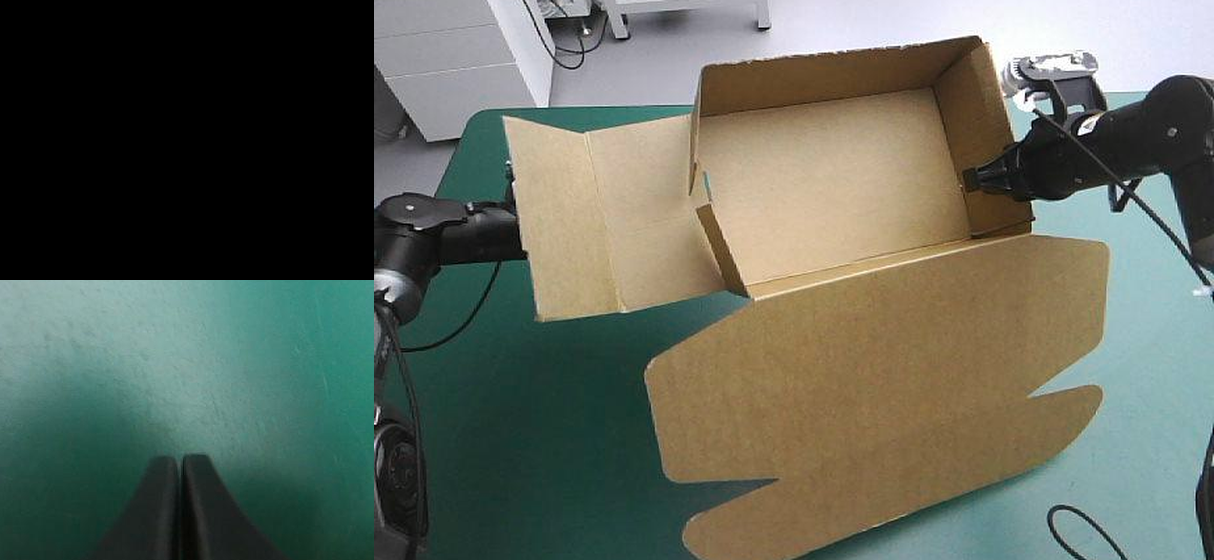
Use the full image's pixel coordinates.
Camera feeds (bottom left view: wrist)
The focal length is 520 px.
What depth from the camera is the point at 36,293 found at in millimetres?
319

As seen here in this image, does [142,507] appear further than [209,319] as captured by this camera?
No

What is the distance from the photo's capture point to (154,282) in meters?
0.400

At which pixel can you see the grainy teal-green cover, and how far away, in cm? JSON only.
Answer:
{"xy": [108, 288], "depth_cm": 36.4}

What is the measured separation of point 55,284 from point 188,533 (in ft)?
0.886

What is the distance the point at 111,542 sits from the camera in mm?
84

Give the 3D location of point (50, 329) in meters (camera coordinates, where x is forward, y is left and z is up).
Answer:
(0.322, 0.086, 0.057)

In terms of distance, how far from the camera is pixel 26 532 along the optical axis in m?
0.289

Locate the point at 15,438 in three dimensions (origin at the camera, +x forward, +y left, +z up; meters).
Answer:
(0.293, 0.096, -0.010)

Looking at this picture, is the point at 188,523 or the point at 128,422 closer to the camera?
the point at 188,523

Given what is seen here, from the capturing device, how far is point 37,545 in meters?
0.292

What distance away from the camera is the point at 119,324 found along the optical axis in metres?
0.365

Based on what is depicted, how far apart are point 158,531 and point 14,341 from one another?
0.245m

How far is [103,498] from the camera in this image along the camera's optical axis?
1.073 feet

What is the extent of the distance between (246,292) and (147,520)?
0.418 meters

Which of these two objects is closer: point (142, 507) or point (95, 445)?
point (142, 507)

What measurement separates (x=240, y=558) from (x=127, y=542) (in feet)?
0.057

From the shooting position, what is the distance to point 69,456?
31.6 cm
